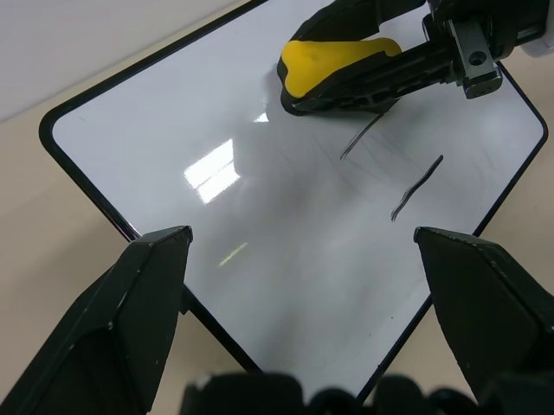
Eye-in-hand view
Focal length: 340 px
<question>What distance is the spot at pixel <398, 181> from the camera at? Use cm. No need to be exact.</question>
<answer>approximately 20 cm</answer>
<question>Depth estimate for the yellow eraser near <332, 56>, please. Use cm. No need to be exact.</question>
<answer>approximately 18 cm</answer>
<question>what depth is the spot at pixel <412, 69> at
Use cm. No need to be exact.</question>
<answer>approximately 15 cm</answer>
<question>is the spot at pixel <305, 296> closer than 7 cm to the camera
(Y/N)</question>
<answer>N</answer>
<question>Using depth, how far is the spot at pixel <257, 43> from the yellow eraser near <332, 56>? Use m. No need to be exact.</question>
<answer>approximately 0.04 m</answer>
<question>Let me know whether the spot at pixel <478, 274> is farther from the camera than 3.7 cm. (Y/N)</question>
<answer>Y</answer>
